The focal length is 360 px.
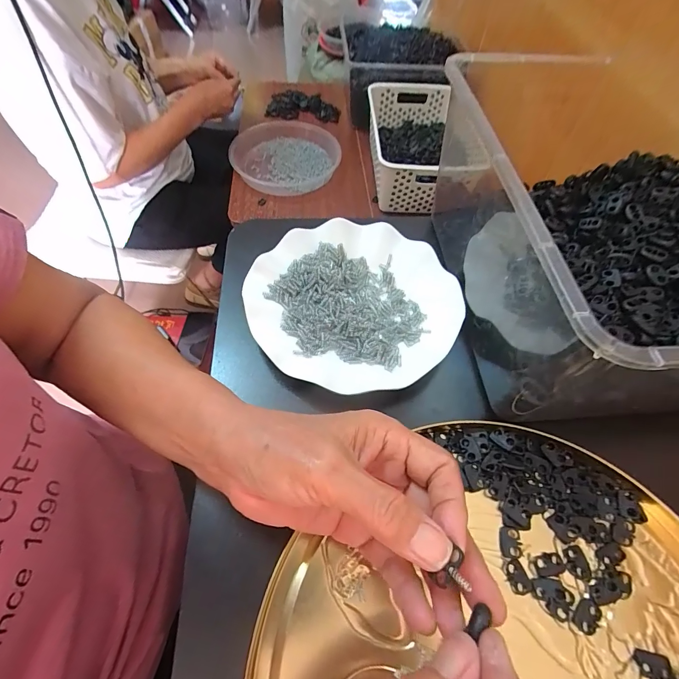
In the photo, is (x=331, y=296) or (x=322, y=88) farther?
(x=322, y=88)

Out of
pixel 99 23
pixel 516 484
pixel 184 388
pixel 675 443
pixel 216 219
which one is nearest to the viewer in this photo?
pixel 184 388

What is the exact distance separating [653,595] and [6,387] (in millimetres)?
397

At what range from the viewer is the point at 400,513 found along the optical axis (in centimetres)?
15.5

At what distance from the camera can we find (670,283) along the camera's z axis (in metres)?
0.310

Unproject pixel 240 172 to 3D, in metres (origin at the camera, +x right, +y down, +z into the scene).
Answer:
(-0.207, -0.348, 0.746)

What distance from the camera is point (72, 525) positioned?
0.712 ft

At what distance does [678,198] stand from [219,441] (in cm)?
45.7

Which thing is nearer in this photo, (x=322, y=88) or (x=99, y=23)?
(x=99, y=23)

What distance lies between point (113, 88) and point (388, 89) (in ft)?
1.846

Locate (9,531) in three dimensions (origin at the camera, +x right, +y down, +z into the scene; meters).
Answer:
(-0.164, 0.095, 0.178)

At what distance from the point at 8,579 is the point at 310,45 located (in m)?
1.768

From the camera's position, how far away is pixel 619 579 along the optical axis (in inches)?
8.93

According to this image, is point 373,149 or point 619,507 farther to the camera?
point 373,149

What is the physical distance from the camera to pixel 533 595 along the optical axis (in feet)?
0.728

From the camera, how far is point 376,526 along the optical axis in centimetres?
15.3

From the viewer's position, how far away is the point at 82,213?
0.792 meters

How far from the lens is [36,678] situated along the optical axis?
0.197m

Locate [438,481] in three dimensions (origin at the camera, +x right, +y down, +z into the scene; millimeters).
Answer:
(49, 70, 177)

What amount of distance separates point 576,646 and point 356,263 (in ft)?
1.042

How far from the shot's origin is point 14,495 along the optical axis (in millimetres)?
184

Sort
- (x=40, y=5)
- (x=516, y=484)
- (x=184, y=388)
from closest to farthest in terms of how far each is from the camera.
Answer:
(x=184, y=388) → (x=516, y=484) → (x=40, y=5)

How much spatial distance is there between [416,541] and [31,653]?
0.703ft
